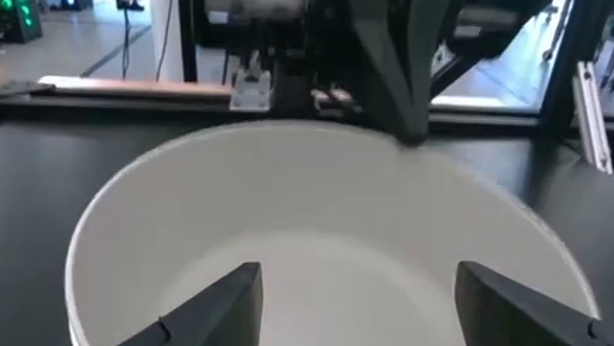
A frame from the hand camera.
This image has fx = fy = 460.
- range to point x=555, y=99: 607 mm
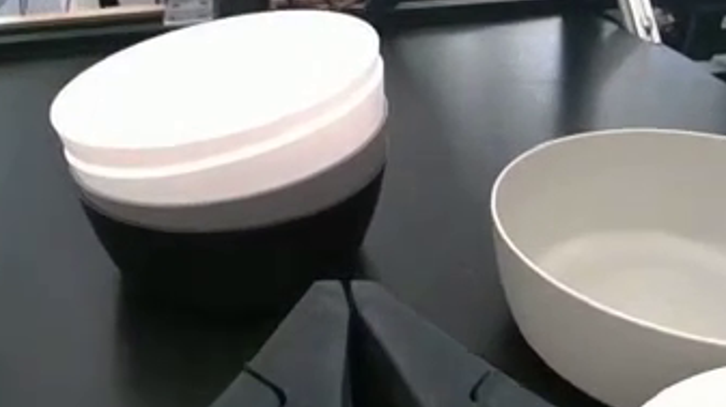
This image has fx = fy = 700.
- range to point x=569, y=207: 360 mm
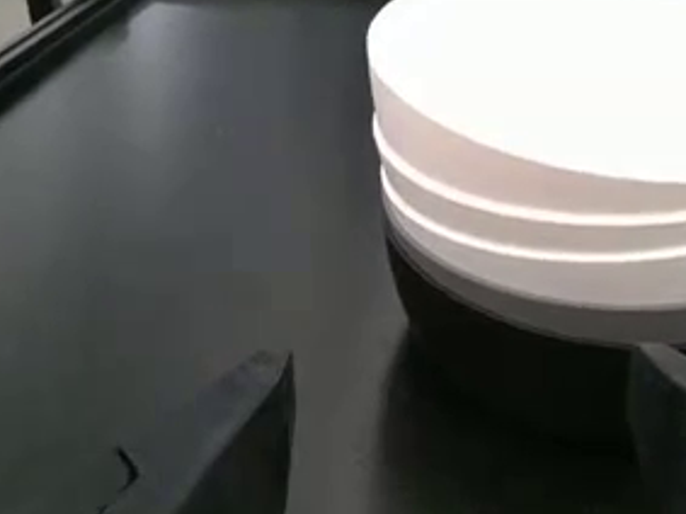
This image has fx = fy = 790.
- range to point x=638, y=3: 286 mm
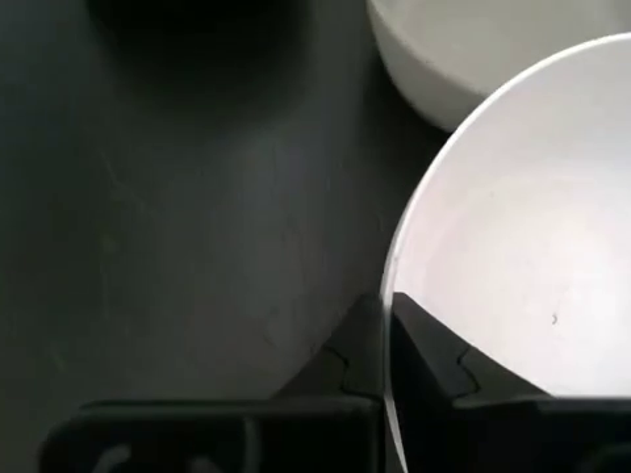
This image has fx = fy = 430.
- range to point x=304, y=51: 248 mm
